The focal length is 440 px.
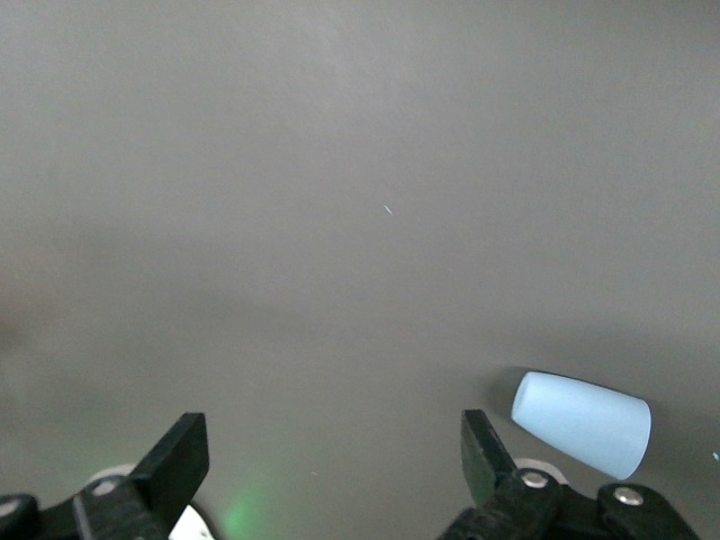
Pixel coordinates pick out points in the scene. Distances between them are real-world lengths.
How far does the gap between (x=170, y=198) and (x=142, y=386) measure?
0.874 ft

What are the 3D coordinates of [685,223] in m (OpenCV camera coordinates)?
(0.294, -0.047, 0.394)

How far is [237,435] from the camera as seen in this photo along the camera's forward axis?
0.572m

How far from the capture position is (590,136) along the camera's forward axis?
1.309 ft

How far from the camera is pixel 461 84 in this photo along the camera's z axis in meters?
0.418

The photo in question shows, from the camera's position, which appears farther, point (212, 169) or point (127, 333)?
point (127, 333)

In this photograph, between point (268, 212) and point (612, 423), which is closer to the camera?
point (612, 423)

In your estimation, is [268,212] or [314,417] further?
[314,417]

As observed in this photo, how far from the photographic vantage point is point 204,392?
0.571m

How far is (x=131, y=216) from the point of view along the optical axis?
545mm

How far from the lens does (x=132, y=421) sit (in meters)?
0.615

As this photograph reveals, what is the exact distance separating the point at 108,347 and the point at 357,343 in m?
0.360

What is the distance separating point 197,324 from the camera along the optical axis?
0.553 metres

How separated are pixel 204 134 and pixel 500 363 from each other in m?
0.417

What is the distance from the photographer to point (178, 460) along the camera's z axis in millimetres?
127

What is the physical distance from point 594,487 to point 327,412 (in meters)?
0.305

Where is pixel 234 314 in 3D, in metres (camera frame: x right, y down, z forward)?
(-0.158, 0.049, 0.535)

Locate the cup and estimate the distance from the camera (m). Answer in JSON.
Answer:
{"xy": [582, 423], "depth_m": 0.392}
